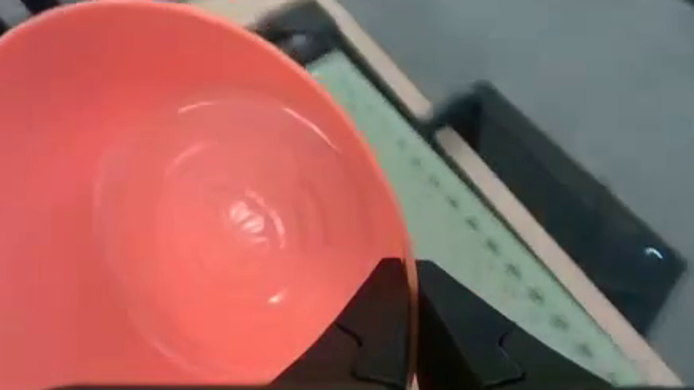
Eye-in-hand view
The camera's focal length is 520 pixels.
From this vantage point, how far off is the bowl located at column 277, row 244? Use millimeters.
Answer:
145
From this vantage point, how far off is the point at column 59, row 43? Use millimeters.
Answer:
111
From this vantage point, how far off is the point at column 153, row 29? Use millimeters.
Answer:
110
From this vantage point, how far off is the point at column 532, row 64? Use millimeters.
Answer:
1593
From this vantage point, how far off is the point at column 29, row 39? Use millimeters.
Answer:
108
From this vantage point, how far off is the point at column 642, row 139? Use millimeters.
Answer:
1405
